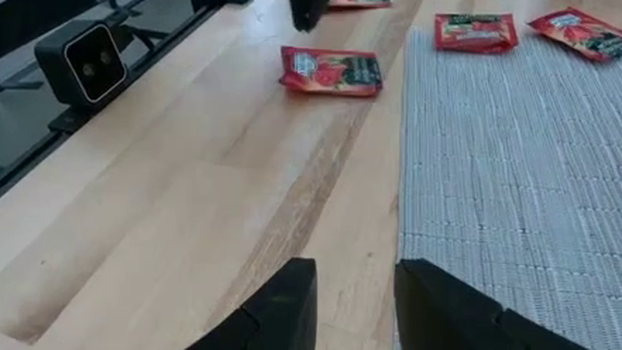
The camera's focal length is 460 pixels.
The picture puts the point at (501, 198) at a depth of 25.4 cm.
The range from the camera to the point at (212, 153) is 29.3 cm.
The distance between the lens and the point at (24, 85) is 202.7 cm.
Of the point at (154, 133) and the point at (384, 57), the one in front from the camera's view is the point at (154, 133).
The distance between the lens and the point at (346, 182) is 26.8 cm.
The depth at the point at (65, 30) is 31.0 cm.
